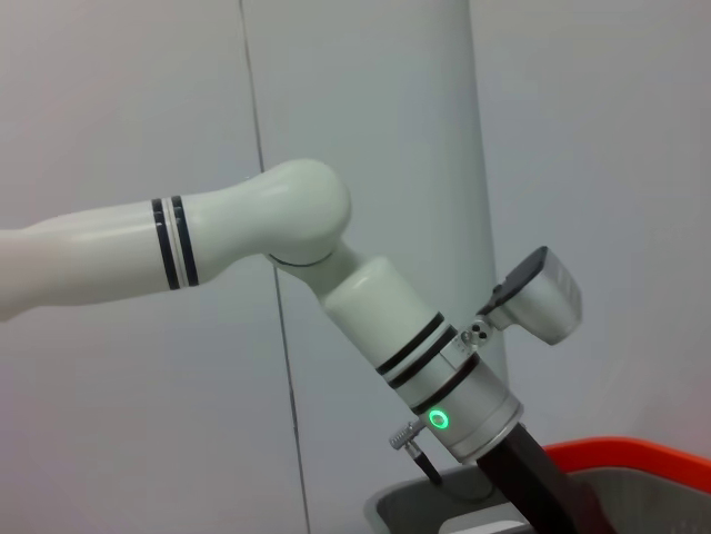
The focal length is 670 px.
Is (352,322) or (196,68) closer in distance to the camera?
(352,322)

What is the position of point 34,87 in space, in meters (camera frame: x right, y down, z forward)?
(-0.348, -0.196, 0.723)

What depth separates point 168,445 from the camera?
0.80 m

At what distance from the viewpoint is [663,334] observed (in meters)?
0.60

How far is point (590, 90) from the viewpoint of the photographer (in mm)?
643

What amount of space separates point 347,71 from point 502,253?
0.29m

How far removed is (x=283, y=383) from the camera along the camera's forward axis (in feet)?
2.70

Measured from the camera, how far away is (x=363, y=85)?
2.615ft

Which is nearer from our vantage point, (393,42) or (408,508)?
(408,508)

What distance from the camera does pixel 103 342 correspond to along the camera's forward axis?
2.530 feet

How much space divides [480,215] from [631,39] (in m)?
0.31

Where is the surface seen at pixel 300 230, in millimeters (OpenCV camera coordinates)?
(-34, -22, 366)

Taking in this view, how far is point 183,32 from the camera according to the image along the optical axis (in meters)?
0.75

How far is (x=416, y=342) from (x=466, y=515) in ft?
0.79

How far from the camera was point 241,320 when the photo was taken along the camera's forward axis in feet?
2.63

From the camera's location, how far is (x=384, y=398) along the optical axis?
85.8 centimetres

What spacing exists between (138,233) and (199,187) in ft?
1.39

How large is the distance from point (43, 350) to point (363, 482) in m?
0.41

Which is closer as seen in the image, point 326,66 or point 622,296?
point 622,296

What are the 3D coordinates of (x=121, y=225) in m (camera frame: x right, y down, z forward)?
(-0.128, -0.025, 0.361)

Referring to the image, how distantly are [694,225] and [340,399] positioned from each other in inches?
18.27

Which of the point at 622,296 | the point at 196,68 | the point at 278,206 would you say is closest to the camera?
the point at 278,206

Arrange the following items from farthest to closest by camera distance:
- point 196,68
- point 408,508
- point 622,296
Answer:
point 196,68 > point 622,296 > point 408,508
